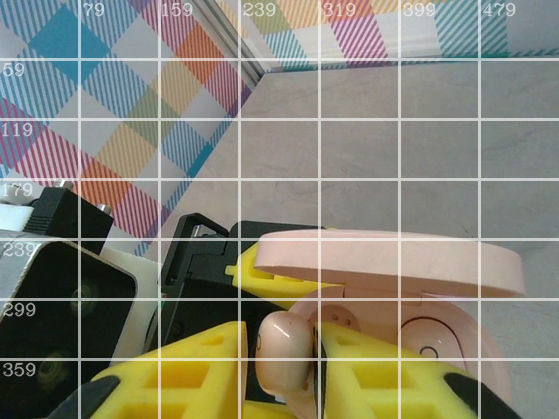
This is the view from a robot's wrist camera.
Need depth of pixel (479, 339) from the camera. roughly 82 millimeters
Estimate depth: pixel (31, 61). roughly 529 millimeters
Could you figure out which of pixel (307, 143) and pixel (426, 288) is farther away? pixel (307, 143)
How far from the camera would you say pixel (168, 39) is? roughly 669 millimeters
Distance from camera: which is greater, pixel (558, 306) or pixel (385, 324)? pixel (558, 306)
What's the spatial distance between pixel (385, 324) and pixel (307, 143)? roughly 510 millimeters
